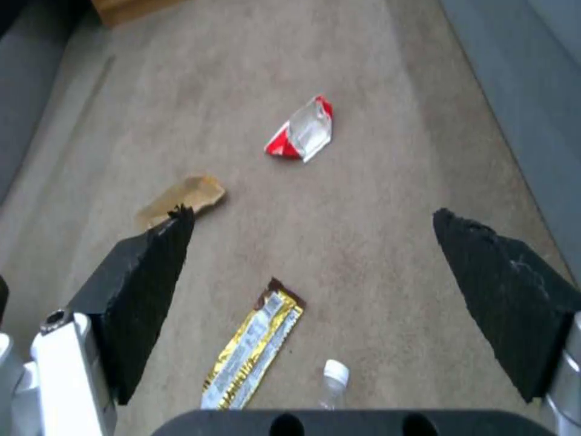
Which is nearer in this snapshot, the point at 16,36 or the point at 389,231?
the point at 389,231

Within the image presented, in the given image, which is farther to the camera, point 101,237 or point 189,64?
point 189,64

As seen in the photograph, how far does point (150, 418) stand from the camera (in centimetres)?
44.8

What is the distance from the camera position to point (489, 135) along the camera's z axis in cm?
53.3

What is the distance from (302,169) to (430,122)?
26.2 cm

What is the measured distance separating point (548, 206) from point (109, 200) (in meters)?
0.86

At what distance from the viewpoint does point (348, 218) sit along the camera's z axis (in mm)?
527

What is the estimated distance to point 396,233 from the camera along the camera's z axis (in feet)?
1.61

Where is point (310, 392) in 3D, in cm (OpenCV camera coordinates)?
(2.7, 18.3, 41.2)

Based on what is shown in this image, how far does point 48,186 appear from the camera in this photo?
804 millimetres

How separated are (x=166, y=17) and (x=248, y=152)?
768 millimetres

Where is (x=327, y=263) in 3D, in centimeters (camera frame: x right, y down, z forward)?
(6.0, 5.6, 49.7)

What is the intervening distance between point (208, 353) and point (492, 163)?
53.5 centimetres

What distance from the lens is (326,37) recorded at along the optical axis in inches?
31.87

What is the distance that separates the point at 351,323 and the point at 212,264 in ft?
0.88

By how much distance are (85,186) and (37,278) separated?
0.656ft

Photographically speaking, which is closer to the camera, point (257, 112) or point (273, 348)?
point (273, 348)

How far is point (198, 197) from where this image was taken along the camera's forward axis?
0.59 metres

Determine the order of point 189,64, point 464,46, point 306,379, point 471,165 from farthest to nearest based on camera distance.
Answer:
1. point 189,64
2. point 464,46
3. point 471,165
4. point 306,379

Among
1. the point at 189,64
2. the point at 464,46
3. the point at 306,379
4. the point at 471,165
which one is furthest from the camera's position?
the point at 189,64

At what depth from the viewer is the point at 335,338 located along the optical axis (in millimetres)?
437

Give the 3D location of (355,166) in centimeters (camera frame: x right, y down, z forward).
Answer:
(12.5, -7.6, 57.6)

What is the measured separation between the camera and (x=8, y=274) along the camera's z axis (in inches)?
26.67
